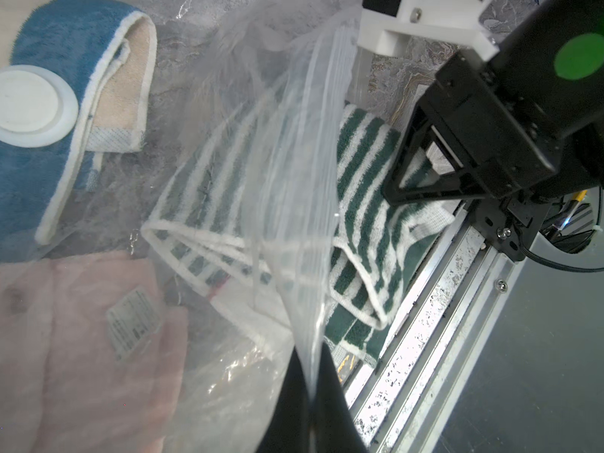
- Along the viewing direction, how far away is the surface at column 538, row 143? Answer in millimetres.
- 112mm.
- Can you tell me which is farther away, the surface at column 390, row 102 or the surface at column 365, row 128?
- The surface at column 390, row 102.
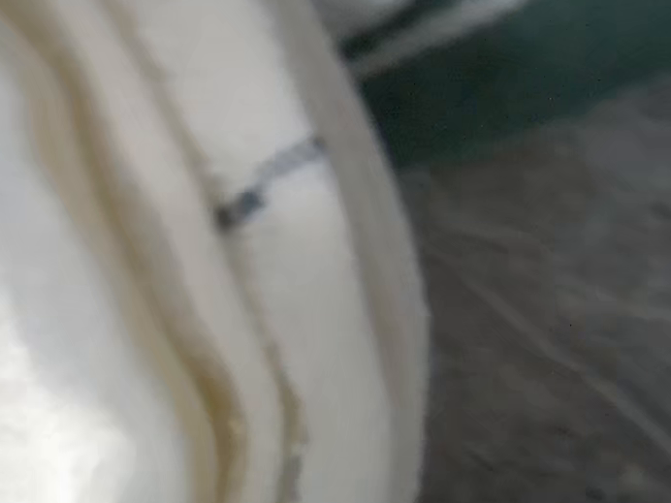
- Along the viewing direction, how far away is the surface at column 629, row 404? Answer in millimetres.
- 83mm.
